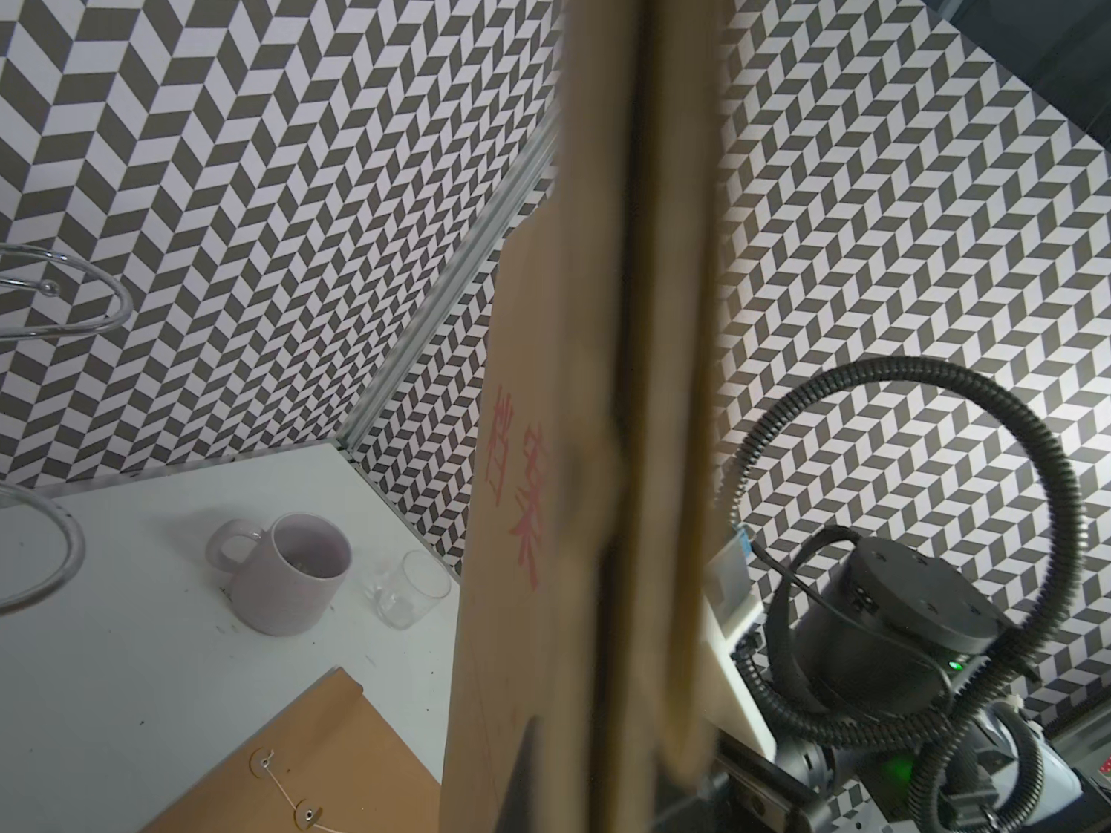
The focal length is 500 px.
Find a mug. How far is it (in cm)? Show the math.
Location: (292, 572)
Edges: (274, 521), (287, 635)
Span in the image = √((287 - 274)² + (635 - 521)²) = 115 px
Real span ≈ 11.6 cm
Distance = focal length × real span / span in the image = 500 × 11.6 / 115 = 50.4 cm
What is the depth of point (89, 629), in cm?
43.1
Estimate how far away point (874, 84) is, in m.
0.603
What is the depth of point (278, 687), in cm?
50.0
